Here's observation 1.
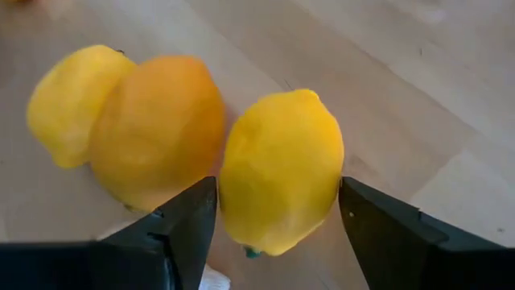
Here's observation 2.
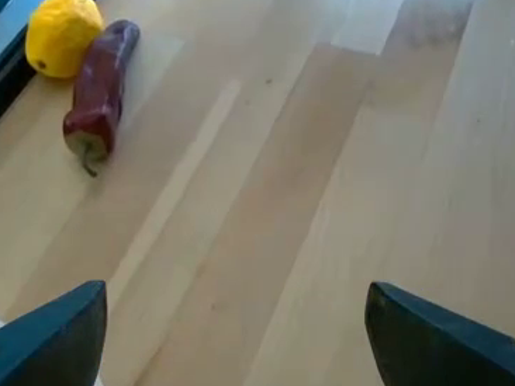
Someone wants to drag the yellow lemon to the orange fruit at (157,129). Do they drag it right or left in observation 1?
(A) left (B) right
(A)
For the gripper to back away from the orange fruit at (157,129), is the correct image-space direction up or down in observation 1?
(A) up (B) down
(B)
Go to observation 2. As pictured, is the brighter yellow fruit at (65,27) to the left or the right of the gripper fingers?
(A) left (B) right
(A)
